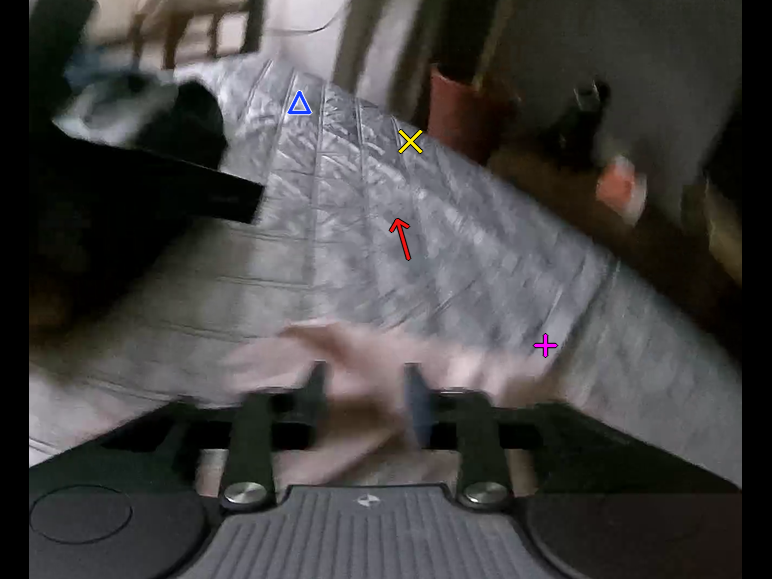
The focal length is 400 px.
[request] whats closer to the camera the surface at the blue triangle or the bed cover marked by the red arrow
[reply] bed cover marked by the red arrow
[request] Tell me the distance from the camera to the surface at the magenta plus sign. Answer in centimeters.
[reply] 30
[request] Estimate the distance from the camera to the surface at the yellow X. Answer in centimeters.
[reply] 47
